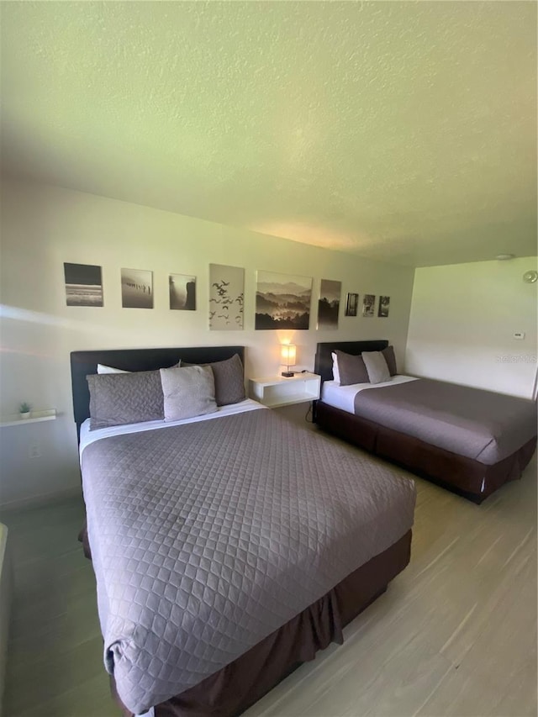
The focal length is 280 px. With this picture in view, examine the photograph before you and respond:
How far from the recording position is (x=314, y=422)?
3637 millimetres

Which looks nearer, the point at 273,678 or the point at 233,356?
the point at 273,678

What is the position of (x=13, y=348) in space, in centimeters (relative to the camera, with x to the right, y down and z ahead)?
(-176, -7, 196)

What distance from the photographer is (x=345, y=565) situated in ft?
3.92

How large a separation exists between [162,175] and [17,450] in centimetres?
215

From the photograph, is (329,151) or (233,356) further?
(233,356)

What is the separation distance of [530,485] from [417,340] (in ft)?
7.72

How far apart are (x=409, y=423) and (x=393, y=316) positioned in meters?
2.13

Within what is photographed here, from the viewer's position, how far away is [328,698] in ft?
3.67

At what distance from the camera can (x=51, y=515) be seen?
6.68 ft

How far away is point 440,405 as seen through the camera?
2.83 m

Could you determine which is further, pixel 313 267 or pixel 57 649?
pixel 313 267

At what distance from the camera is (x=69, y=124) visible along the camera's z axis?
49.2 inches

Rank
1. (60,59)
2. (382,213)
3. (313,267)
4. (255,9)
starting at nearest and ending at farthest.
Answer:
(255,9), (60,59), (382,213), (313,267)

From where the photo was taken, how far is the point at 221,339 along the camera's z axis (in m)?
2.82

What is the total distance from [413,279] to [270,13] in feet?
14.1

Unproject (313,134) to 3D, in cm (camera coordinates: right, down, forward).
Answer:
(19, -99, 125)

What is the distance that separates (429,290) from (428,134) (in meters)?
3.48

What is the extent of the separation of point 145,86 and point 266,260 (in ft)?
6.53

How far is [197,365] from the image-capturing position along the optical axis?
2521mm

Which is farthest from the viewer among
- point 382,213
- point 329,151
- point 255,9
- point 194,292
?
point 194,292

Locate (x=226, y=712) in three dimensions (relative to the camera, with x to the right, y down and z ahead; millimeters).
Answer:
(-144, 1200, 963)

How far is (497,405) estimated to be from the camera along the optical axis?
111 inches
